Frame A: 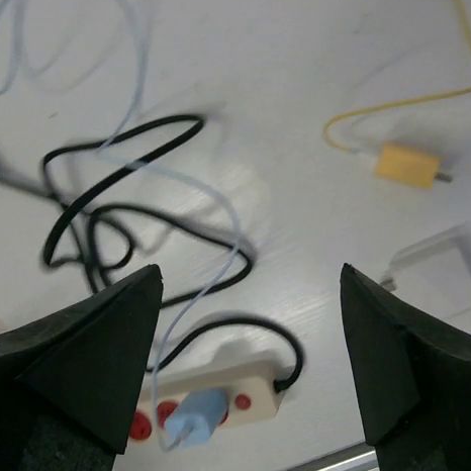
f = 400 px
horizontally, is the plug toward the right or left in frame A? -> right
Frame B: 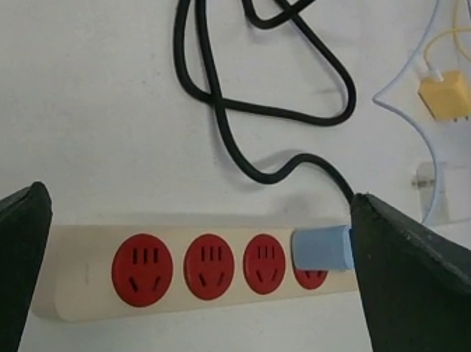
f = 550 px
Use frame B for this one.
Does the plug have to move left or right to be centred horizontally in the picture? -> left
